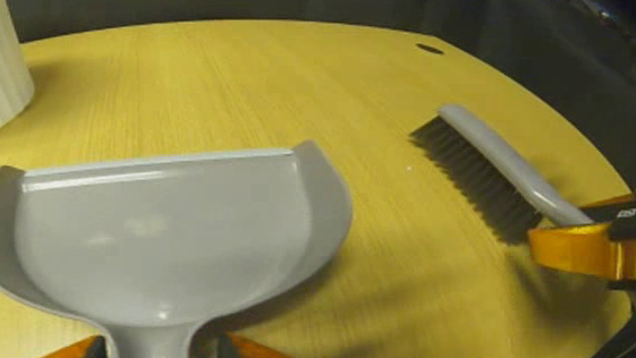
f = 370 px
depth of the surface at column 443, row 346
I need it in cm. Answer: 15.7
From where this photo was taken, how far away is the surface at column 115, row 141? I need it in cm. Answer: 22.2
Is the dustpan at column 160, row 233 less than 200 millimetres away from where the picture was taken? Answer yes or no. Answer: Yes
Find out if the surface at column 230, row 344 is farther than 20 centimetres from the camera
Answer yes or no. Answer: No
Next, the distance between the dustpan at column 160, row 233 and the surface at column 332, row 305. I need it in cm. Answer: 9.4
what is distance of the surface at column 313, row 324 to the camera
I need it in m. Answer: 0.151
